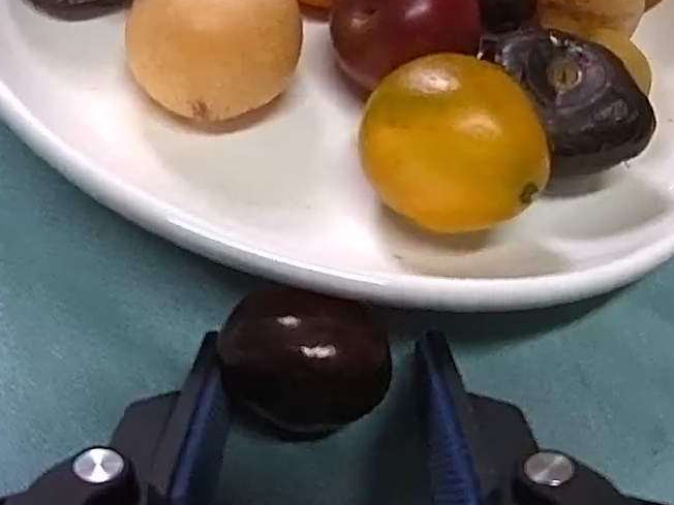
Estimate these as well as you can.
the dark plum seen at x=308, y=361 grip opening	31 mm
camera depth of the white plate seen at x=273, y=198	144 mm
the dark plum seen at x=308, y=361 distance from the white plate seen at x=273, y=198	49 mm
